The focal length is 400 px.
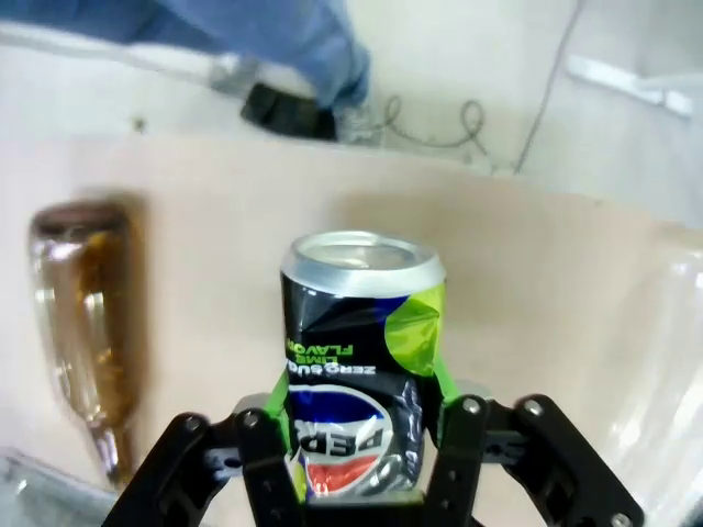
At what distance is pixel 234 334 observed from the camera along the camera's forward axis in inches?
8.00

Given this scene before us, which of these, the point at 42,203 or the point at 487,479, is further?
the point at 487,479

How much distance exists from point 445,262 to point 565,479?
0.388 feet

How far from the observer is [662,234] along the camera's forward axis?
165 millimetres

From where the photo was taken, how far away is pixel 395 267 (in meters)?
0.111

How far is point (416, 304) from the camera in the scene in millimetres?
110

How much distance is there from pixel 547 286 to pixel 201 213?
0.172 meters

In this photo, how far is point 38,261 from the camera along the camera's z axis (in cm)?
15.4

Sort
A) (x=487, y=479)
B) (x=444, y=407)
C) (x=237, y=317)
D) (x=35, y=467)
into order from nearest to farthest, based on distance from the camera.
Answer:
(x=444, y=407) → (x=237, y=317) → (x=487, y=479) → (x=35, y=467)

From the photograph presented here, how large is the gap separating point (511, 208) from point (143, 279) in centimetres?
19.0

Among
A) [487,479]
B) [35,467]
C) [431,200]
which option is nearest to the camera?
[431,200]

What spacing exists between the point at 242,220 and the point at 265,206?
0.044 ft

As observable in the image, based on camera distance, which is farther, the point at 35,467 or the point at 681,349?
the point at 35,467

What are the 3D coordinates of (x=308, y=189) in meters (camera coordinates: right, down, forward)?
(-0.020, -0.036, 0.175)

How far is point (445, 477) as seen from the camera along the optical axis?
0.079 meters

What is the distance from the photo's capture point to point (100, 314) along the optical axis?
0.168m

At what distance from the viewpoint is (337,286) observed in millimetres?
108

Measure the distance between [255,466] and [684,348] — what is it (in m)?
0.252

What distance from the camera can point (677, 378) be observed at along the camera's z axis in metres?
0.193

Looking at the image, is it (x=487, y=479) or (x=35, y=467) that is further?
(x=35, y=467)

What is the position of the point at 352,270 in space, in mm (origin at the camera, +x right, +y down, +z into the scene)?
(0, 0, 108)

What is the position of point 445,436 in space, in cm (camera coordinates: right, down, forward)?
(2.4, 4.2, 9.3)

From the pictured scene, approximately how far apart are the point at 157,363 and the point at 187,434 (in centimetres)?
13.9
